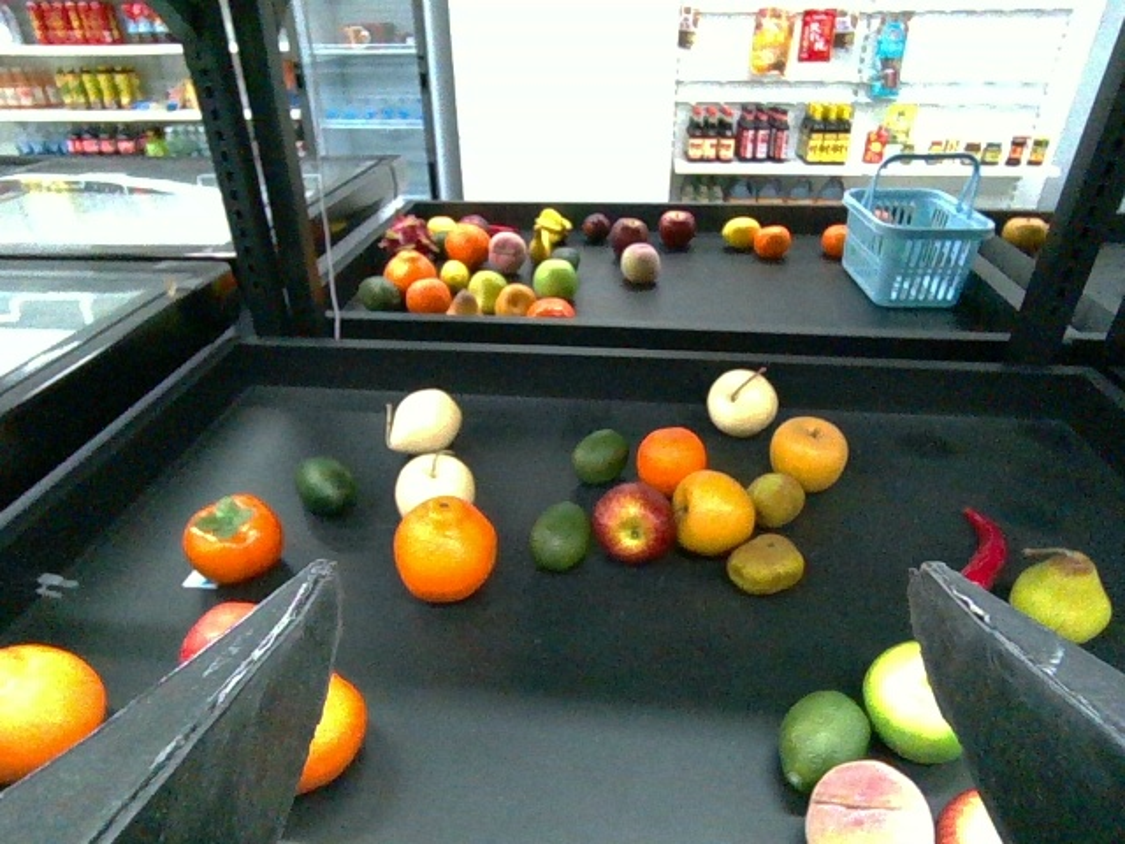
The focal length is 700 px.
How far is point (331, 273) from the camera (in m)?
1.20
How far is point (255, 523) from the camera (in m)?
0.68
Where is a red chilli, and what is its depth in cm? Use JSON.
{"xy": [990, 558], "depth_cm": 66.4}
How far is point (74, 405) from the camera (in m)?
0.79
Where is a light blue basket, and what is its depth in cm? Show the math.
Position in the image: (916, 238)
Edges: (848, 230), (994, 230)
Size in the image = 994 - 848 = 146 px
Real size: about 25.1 cm
Depth = focal length * real size / size in the image = 700 * 25.1 / 146 = 120.3 cm
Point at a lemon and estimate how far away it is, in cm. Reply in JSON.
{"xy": [740, 229], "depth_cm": 152.7}
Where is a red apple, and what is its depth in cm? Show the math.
Position in the image: (635, 519)
Edges: (594, 536), (673, 509)
Size in the image = sqrt((673 - 594)^2 + (536 - 509)^2) = 83 px
Real size: about 8.2 cm
Depth = focal length * real size / size in the image = 700 * 8.2 / 83 = 69.2 cm
